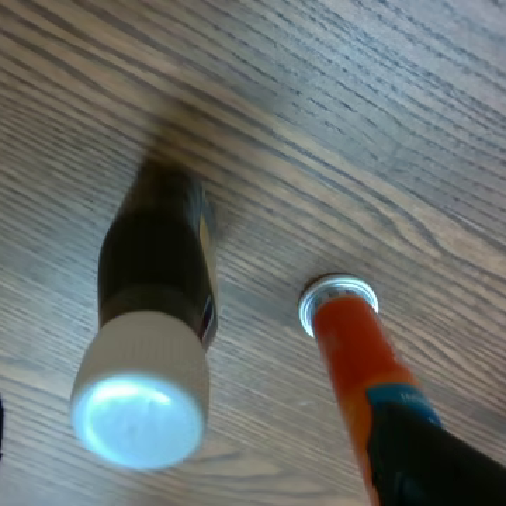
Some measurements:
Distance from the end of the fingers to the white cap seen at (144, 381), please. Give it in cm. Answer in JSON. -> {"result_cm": 1.4}
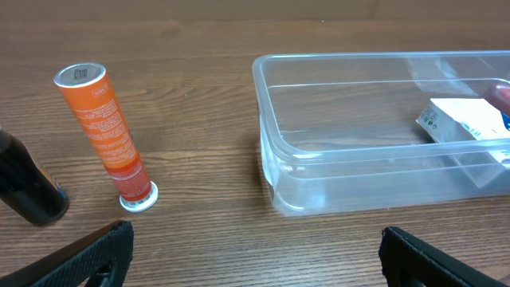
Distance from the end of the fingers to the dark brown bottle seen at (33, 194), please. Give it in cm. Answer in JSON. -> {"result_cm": 20.5}
